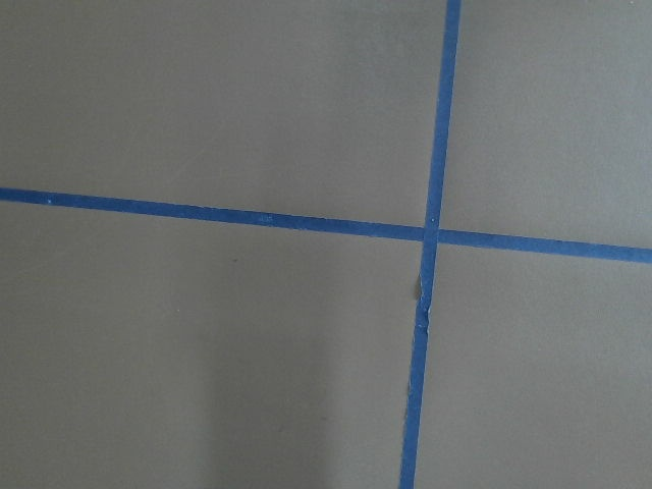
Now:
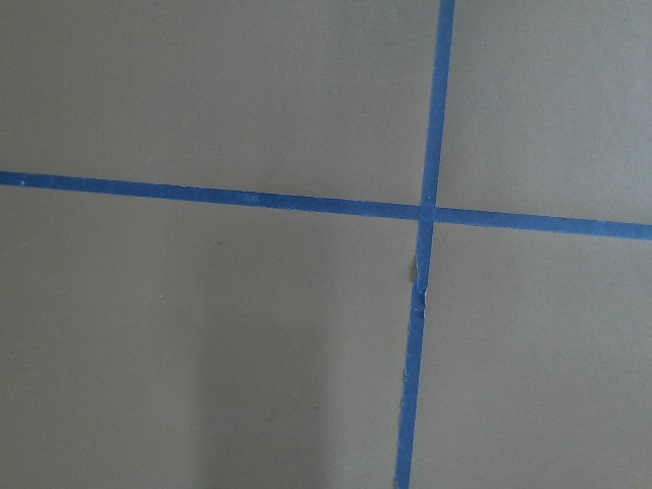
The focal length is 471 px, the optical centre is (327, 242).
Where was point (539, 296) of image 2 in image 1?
[536, 314]
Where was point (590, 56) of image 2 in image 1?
[583, 90]
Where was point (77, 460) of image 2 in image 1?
[95, 467]
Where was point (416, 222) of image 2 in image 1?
[420, 243]
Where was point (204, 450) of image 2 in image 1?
[216, 459]
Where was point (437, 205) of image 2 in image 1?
[440, 227]
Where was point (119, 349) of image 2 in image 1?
[137, 361]
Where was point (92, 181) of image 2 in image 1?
[115, 201]
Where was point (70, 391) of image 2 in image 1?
[90, 400]
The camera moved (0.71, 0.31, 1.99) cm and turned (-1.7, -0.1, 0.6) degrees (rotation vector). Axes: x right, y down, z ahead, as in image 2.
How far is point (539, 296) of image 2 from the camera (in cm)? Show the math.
In image 1: (536, 314)
Lens distortion: small
With the camera's turn undone = (536, 314) rotated by (1.7, 0.1, -0.6) degrees = (537, 298)
Disparity in x = 537 - 539 = -2 px, too small to triangulate
Depth ≈ 31.6 cm
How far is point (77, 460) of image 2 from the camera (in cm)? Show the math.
In image 1: (95, 467)
Lens distortion: small
With the camera's turn undone = (95, 467) rotated by (1.7, 0.1, -0.6) degrees = (101, 452)
Disparity in x = 101 - 77 = 24 px
Pixels from centre = 101 - 327 = -226 px
Depth = (focal length × move right - pixels from centre × move ahead) / disparity = (471 × 0.71 - (-226) × 1.99) / 24 = (334.41 - (-449.74)) / 24 = 784.15 / 24 = 32.7 cm
